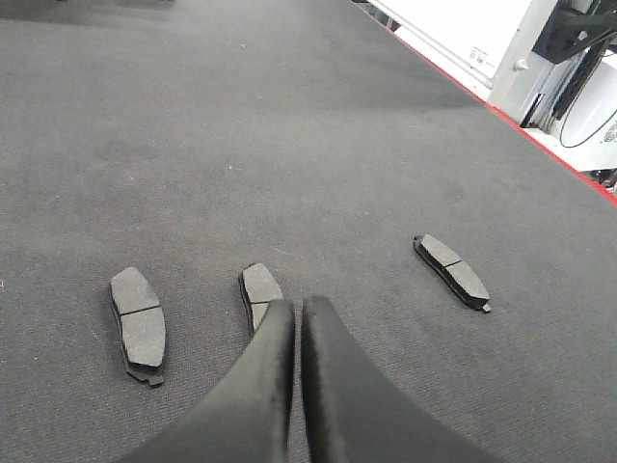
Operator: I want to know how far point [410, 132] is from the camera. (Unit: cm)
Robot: 79.6 cm.
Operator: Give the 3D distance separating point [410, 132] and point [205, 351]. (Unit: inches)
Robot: 21.4 in.
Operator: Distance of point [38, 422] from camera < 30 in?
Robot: Yes.
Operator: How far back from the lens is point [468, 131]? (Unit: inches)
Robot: 33.7 in.
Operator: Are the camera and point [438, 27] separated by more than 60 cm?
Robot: Yes.
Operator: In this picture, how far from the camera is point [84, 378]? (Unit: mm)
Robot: 348 mm.
